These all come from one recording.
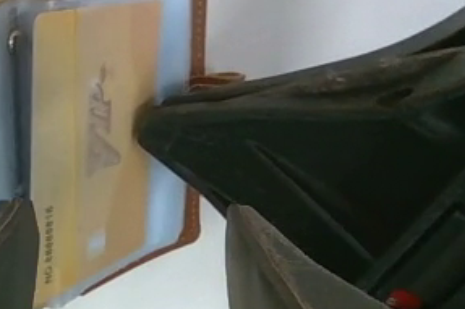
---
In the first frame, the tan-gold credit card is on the left.
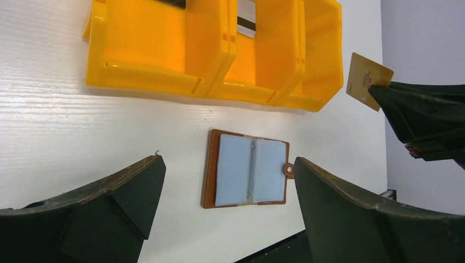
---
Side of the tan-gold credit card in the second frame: right.
